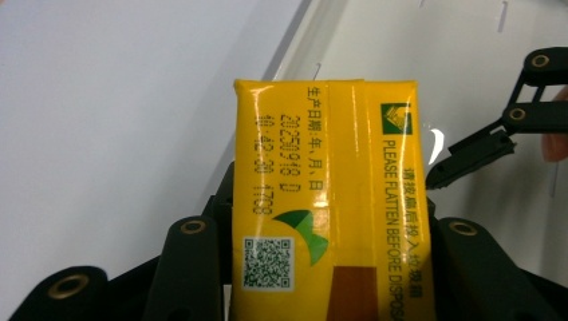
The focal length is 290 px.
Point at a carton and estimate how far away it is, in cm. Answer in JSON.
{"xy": [335, 201], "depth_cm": 7.0}
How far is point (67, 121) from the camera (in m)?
0.197
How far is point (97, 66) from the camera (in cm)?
21.0
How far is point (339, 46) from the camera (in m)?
0.220
